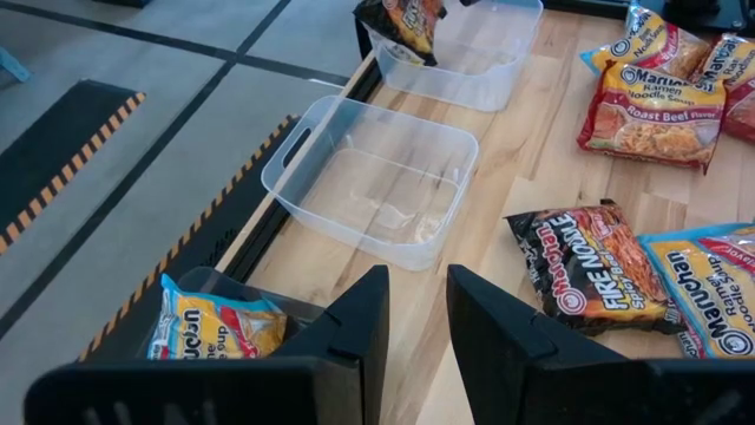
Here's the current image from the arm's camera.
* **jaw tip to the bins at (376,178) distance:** 37.6 centimetres.
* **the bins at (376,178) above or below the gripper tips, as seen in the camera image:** Above.
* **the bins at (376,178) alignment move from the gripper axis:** 1.6 centimetres left, then 6.4 centimetres down.
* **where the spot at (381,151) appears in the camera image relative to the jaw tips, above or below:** Above.
